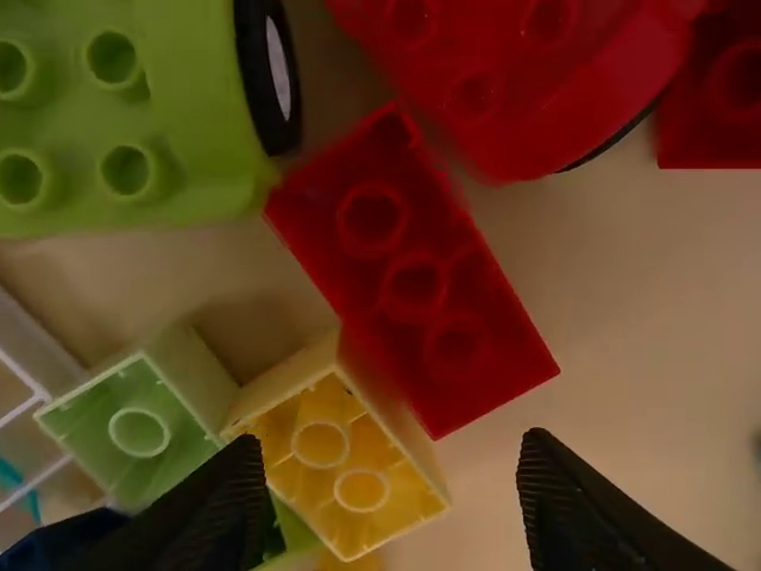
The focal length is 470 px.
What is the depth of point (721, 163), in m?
0.10
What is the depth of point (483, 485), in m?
0.14
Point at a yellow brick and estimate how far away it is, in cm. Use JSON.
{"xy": [343, 457], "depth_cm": 10.9}
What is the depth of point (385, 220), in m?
0.09
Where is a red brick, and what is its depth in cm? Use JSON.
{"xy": [410, 280], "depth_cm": 9.6}
